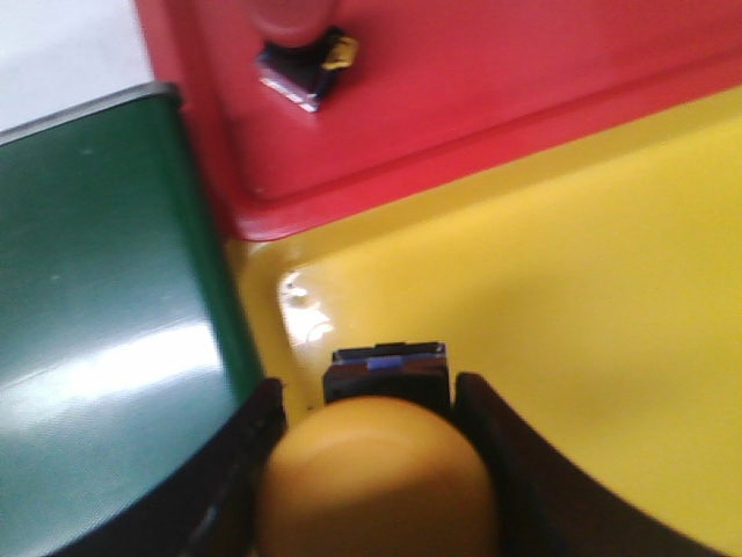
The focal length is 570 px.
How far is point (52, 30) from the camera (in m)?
0.29
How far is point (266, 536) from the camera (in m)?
0.08
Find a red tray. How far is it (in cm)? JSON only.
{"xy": [457, 89], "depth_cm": 29.2}
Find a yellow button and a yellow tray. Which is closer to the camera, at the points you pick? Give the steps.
Yellow button: at (375, 476), depth ≈ 8.2 cm
Yellow tray: at (573, 269), depth ≈ 28.7 cm
Comparison: 8.2 < 28.7
Answer: yellow button
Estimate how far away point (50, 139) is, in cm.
21.6
